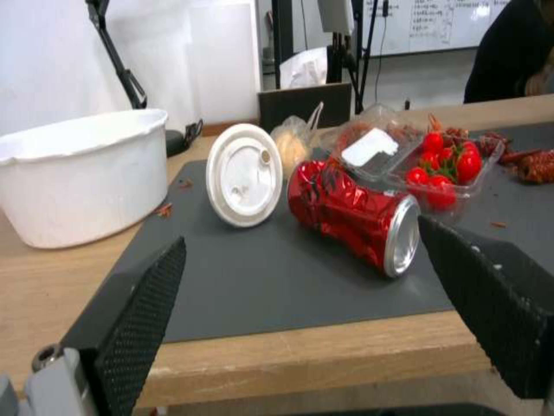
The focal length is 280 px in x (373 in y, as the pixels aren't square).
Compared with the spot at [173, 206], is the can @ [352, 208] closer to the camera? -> Yes
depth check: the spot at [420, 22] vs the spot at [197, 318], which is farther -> The spot at [420, 22]
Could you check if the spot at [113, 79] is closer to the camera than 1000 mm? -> Yes
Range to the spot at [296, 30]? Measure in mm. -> 2409 mm
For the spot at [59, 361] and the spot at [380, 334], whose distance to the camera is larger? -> The spot at [380, 334]
